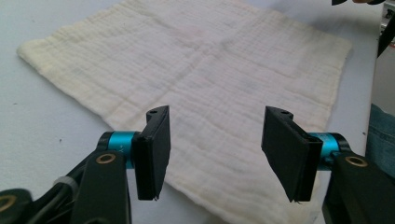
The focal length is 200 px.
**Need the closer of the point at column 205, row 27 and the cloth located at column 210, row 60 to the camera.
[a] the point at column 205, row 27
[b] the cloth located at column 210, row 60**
b

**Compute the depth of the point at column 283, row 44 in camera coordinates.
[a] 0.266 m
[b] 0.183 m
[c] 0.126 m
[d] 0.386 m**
a

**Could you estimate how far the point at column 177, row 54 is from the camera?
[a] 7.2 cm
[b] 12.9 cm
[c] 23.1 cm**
c

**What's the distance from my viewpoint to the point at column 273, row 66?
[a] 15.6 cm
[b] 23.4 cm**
b

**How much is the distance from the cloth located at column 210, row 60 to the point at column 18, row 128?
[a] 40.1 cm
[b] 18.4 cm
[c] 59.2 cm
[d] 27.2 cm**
b

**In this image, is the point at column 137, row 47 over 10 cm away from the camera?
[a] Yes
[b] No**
a

